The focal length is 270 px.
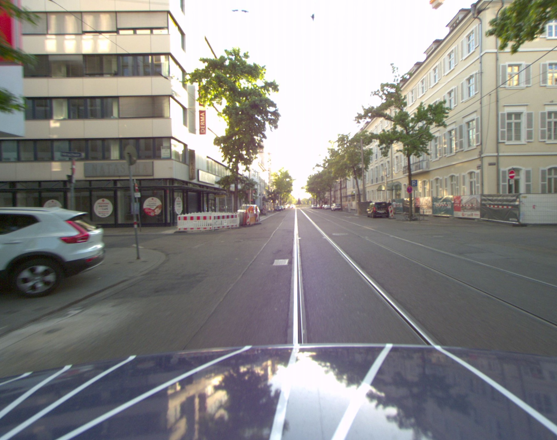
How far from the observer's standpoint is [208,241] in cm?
1343

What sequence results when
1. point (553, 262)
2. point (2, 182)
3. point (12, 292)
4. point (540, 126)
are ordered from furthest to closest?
point (2, 182) > point (540, 126) > point (553, 262) > point (12, 292)

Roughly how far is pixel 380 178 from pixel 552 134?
85.6 ft

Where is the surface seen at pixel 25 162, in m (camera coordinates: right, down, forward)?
(-18.48, -4.25, 21.32)

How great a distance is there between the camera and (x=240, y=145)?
67.4 feet

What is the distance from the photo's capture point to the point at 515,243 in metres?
10.1

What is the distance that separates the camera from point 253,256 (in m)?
9.32

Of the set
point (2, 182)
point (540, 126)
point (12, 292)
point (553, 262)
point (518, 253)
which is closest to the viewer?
point (12, 292)

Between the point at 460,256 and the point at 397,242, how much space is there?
313 centimetres

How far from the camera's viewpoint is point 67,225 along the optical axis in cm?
579

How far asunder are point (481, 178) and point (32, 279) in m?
24.6

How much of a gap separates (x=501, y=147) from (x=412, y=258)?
17172mm

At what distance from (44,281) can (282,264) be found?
514 cm

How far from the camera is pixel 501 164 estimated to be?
60.9 feet

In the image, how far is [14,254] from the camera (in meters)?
5.30

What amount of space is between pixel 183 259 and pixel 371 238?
27.6 feet

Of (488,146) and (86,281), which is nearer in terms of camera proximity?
(86,281)

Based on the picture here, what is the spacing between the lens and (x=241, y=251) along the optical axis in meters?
10.4

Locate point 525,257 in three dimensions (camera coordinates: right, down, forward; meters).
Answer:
(7.36, 1.11, 7.67)

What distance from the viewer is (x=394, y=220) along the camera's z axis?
23948mm

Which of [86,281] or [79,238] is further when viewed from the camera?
[86,281]

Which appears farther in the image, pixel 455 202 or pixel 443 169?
pixel 443 169

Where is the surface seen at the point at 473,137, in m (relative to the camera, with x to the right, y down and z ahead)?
(15.51, -6.55, 20.30)
